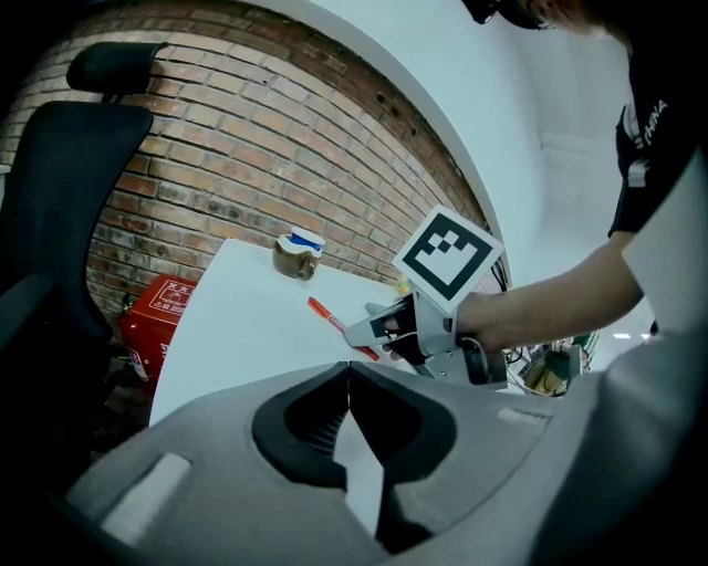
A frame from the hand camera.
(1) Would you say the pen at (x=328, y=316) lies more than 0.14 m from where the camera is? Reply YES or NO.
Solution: YES.
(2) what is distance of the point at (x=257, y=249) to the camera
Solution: Looking through the camera, the point at (x=257, y=249) is about 0.370 m away.
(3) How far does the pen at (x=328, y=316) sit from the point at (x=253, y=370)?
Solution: The distance separating the point at (x=253, y=370) and the pen at (x=328, y=316) is roughly 0.143 m.
